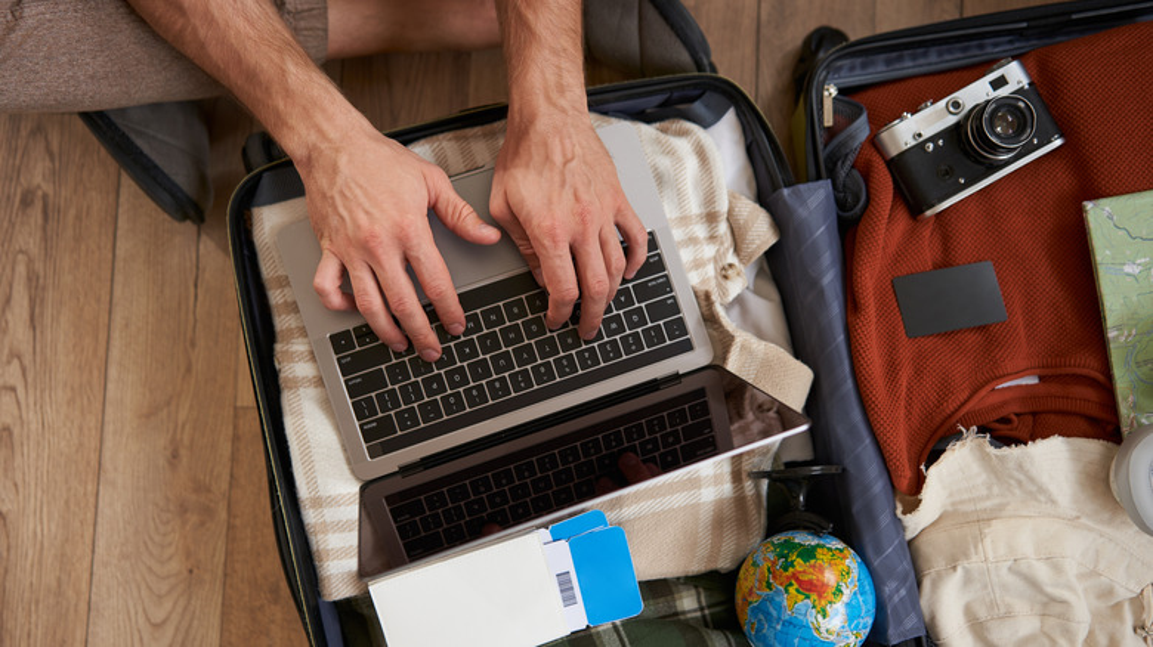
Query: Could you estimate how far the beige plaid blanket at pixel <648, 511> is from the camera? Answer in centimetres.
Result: 74.7 centimetres
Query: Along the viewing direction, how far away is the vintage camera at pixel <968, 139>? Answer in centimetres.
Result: 75.5 centimetres
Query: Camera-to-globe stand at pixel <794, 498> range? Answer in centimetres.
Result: 74.8 centimetres
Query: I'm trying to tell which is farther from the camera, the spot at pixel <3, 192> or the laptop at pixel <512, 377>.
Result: The spot at pixel <3, 192>
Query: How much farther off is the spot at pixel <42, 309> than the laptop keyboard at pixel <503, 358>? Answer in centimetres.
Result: 21.9 centimetres
